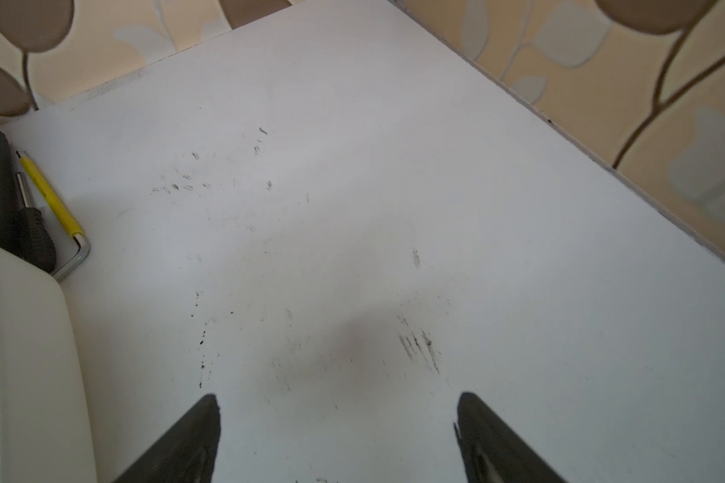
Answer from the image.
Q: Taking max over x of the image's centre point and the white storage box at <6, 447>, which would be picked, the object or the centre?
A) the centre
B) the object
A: A
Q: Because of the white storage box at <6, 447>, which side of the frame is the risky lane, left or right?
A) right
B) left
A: B
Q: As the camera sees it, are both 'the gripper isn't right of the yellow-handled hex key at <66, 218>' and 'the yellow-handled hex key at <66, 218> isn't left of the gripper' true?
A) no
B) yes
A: A
